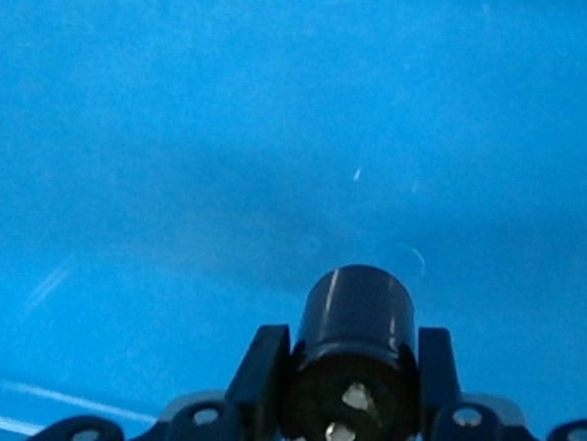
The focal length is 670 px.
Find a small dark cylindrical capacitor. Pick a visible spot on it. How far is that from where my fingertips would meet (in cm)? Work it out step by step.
Where the fingertips would meet: at (351, 389), depth ≈ 16.4 cm
Small dark cylindrical capacitor: at (350, 404), depth ≈ 13.7 cm
Ahead = object depth - fingertip depth = 13.7 - 16.4 = -2.7 cm
Right of the fingertips ≈ 0.2 cm
Down from the fingertips ≈ -0.7 cm
Total distance = √(ahead² + right² + down²) = √((-2.7)² + 0.2² + (-0.7)²) = 2.8 cm
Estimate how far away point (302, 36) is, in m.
0.187
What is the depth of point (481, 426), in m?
0.115
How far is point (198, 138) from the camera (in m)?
0.201
